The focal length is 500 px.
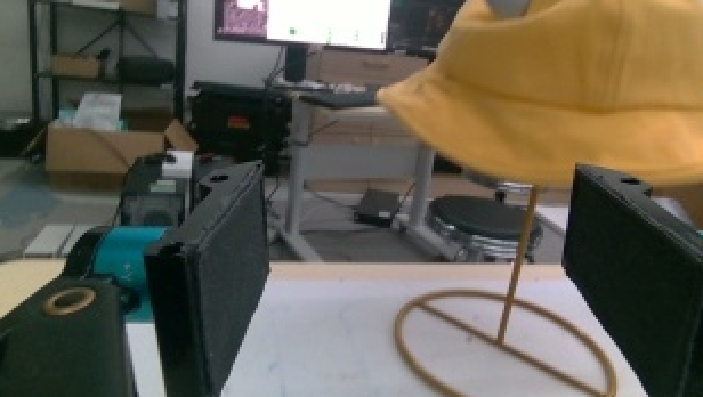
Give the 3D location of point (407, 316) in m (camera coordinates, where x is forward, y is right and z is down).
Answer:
(0.397, 0.045, 0.093)

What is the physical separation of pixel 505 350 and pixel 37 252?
4.909 feet

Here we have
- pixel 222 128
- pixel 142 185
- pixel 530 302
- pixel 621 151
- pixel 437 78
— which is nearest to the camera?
pixel 621 151

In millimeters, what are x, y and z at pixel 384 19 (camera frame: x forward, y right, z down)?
(1754, 120, -647)

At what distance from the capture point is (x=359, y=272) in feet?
1.520

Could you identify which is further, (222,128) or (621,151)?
(222,128)

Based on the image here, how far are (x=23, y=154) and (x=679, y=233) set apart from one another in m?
3.082

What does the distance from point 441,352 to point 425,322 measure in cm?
3.7

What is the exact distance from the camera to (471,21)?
0.269 metres

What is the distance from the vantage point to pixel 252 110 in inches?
105.54

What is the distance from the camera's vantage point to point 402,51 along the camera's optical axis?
189.6 centimetres

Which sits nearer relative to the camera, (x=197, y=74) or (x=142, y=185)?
(x=142, y=185)

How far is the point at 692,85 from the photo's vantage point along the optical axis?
0.247 m

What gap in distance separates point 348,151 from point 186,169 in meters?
0.668

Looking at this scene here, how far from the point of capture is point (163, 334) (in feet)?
0.243

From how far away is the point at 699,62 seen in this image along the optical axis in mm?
244

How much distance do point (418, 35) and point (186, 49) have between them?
4.848 feet

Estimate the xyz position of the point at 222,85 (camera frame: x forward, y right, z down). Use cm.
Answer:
(268.5, -69.7, -61.4)

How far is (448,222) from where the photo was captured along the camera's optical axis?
50.84 inches

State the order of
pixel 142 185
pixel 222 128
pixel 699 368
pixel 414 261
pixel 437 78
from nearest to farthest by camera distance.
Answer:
pixel 699 368, pixel 437 78, pixel 142 185, pixel 414 261, pixel 222 128

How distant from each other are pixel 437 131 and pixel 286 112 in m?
2.506

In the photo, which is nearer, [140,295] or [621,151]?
[140,295]

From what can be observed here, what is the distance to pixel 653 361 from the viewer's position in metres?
0.076
